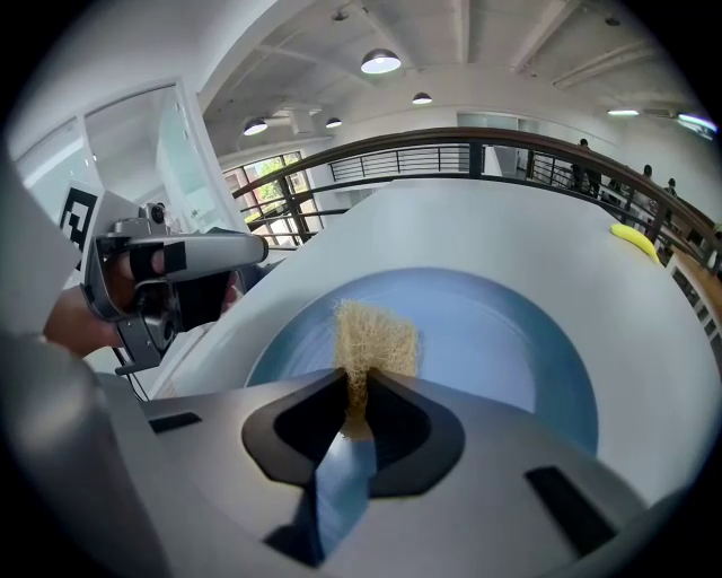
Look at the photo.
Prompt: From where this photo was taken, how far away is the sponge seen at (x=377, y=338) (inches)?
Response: The camera is 4.4 inches from the sponge seen at (x=377, y=338).

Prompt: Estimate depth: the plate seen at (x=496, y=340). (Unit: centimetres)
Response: Estimated at 12.4 centimetres.

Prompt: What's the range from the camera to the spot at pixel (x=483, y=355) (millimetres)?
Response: 122 millimetres, roughly.

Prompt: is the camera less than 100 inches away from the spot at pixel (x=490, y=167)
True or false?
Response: false

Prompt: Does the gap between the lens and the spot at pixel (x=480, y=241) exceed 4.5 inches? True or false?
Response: true

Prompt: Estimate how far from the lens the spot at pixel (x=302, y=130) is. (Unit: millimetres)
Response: Close to 3661 millimetres.

